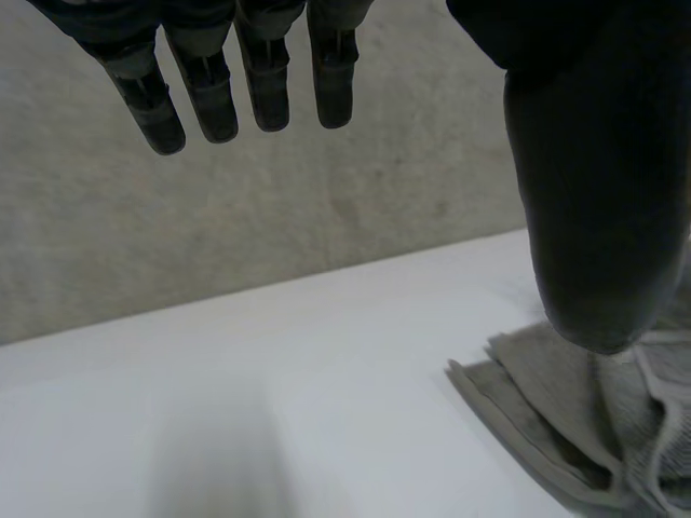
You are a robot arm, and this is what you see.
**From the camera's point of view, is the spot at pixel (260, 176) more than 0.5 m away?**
yes

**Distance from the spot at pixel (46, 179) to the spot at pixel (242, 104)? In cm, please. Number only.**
28.2

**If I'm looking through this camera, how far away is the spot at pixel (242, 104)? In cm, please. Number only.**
61.3

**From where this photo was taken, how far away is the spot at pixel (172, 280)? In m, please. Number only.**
0.655

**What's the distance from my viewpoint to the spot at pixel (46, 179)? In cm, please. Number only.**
56.4

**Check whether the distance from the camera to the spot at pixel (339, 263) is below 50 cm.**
no

